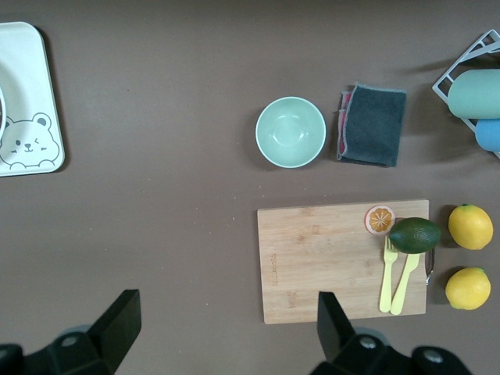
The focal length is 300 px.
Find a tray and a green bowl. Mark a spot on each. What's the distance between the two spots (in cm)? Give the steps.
Tray: pixel (32, 148), depth ≈ 57.0 cm
Green bowl: pixel (291, 130), depth ≈ 55.3 cm
Difference across the image ≈ 49.0 cm
Depth difference = 57.0 − 55.3 = 1.7 cm
Total distance = √(difference across the image² + depth difference²) = √(49.0² + 1.7²) = 49.0 cm
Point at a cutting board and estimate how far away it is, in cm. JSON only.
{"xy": [316, 248], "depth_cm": 58.6}
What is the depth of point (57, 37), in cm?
54.5
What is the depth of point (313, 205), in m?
0.587
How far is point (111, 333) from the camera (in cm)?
11.8
